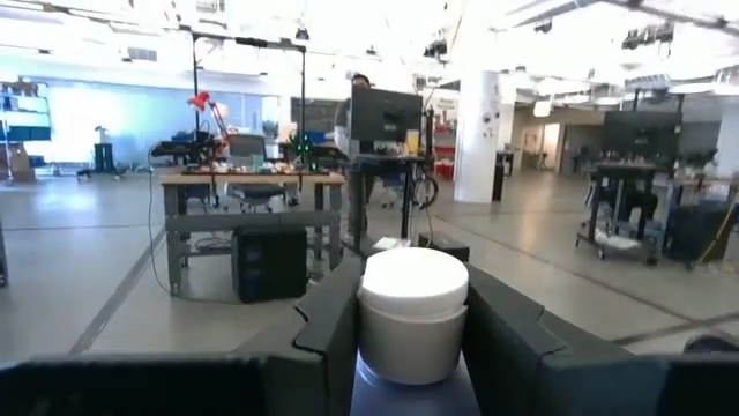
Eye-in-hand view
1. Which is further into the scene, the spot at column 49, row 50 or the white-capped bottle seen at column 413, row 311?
spot at column 49, row 50
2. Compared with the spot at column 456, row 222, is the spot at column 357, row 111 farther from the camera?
No.
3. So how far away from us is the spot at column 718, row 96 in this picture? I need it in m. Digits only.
4.34
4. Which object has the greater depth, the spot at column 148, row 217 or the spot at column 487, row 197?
spot at column 487, row 197
